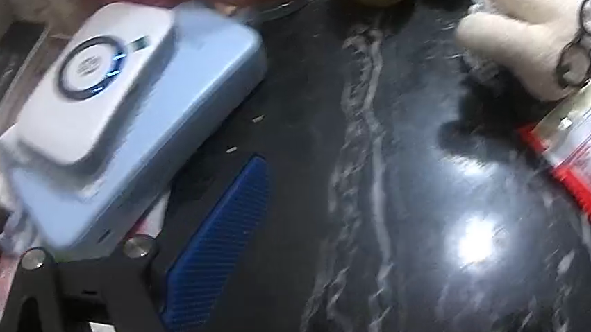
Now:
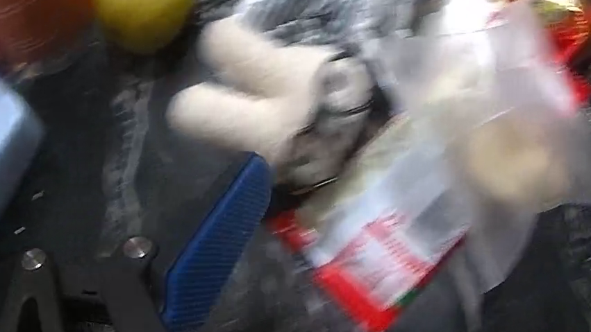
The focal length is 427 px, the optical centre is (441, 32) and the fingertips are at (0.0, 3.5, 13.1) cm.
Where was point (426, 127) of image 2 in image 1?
out of view
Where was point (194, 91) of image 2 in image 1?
[475, 16]
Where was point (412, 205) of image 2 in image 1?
out of view
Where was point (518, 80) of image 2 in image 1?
out of view
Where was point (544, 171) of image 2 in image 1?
out of view
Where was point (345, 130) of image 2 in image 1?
out of view
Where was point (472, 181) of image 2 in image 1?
out of view
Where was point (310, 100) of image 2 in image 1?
[575, 24]
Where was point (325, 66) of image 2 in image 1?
[581, 3]
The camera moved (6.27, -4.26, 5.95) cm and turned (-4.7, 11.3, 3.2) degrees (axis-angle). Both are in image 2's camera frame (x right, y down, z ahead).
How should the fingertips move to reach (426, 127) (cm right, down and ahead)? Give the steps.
Same point in image 1: out of view, so can't triangulate
Depth by eye ≈ 13.2 cm
Right of the camera = (x - centre x) · depth / focal length = (426 - 441) · 13.2 / 427 = -0.5 cm
Down from the camera = (y - centre y) · depth / focal length = (127 - 32) · 13.2 / 427 = 2.9 cm
From the fingertips = (right, down, depth) - fingertips = (-0.5, 2.9, 13.2) - (0.0, 3.5, 13.1) = (-0.5, -0.6, 0.1) cm
Between the fingers? yes
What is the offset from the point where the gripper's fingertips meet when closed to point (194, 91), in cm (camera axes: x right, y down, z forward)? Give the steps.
Same point in image 1: (475, 16)
Lens distortion: too large to triangulate
Depth by eye ≈ 12.5 cm
Right of the camera ≈ -8.3 cm
Down from the camera ≈ 2.0 cm
From the fingertips = (right, down, depth) - fingertips = (-8.3, 2.0, 12.5) - (0.0, 3.5, 13.1) = (-8.3, -1.5, -0.6) cm
Between the fingers? no
